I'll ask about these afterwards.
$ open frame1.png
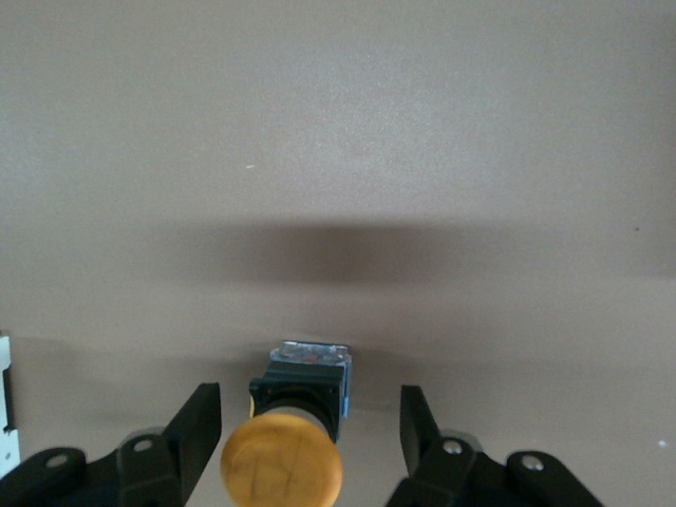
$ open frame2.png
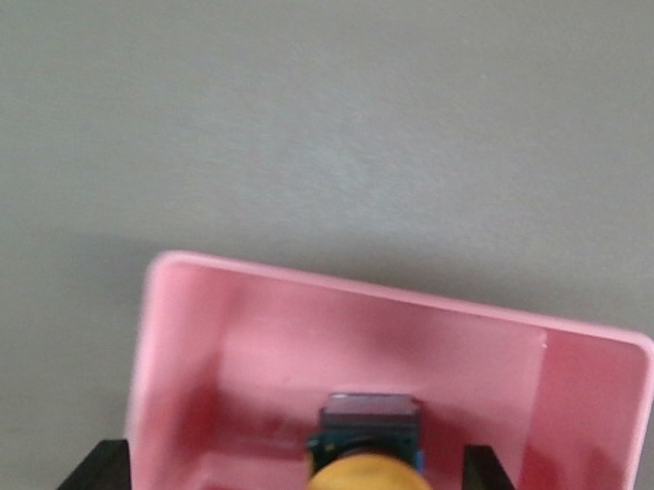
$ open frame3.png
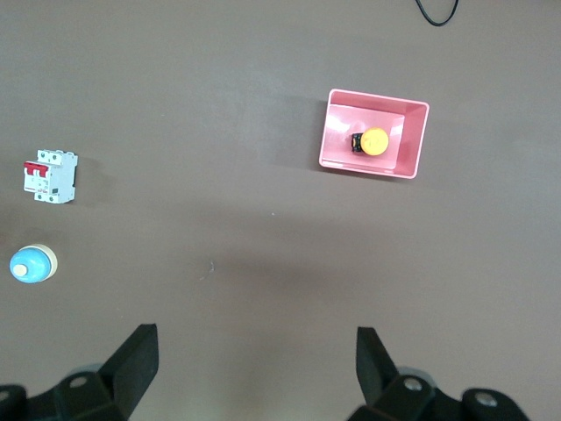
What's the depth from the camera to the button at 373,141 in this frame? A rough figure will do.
455 millimeters.
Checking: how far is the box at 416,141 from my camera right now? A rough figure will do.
498 millimeters.
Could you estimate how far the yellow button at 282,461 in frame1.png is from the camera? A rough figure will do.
124 millimeters.
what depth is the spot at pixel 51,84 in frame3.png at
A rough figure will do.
529 millimeters.
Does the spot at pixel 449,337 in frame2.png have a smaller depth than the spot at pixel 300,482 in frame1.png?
No.
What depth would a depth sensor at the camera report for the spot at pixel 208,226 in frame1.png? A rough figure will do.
194 millimeters.
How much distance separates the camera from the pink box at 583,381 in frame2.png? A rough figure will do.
192 millimeters.
